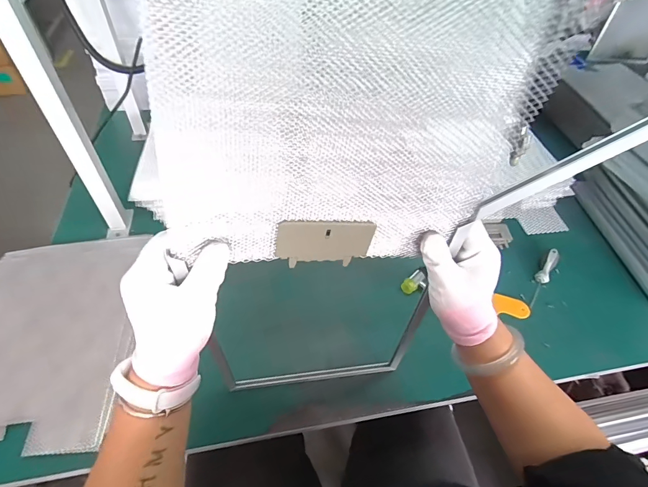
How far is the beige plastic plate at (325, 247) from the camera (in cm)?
31.8
